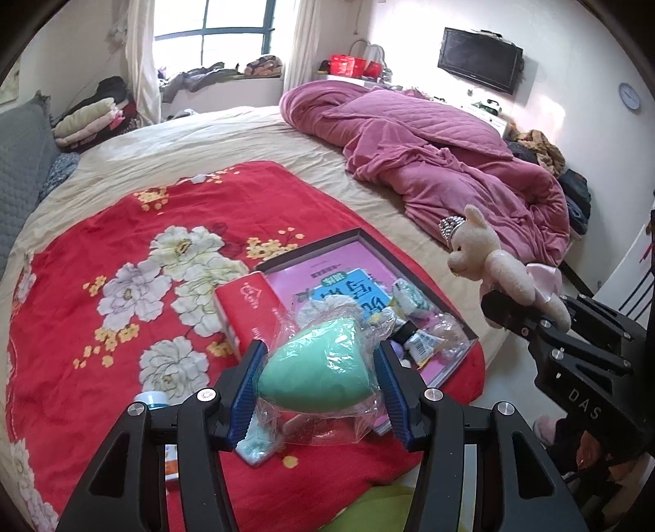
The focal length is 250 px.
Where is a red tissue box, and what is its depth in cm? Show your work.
Location: (251, 311)
Opposite edges: (222, 327), (281, 302)
Apparent span = sqrt((281 - 222)^2 + (327 - 302)^2) = 64 px
Real span ≈ 7.3 cm
Distance = focal length * real span / apparent span = 250 * 7.3 / 64 = 28.5 cm
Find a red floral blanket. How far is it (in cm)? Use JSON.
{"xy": [114, 316], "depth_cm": 31.8}
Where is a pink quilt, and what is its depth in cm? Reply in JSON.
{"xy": [444, 159], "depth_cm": 55.8}
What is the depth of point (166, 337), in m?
0.310
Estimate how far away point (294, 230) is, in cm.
50.7
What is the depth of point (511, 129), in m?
1.272
